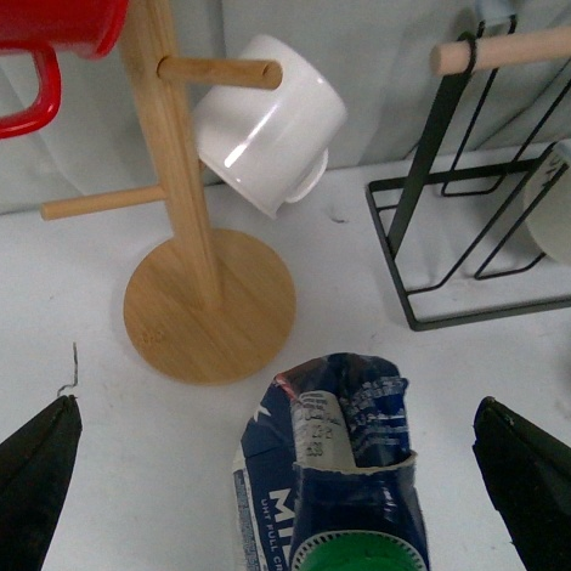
<question>Align with the green cap: left or right? Tell me briefly.</question>
<answer>That's right.</answer>
<question>Does the hand's line of travel pass the cup at (263,139) at a distance of 0.39 in or less? Return a boolean.</question>
<answer>False</answer>
<question>What forward advance puts the fingertips level with the cup at (263,139)? I need it in inches. Tell me briefly.</question>
<answer>About 6.3 in, forward only.</answer>
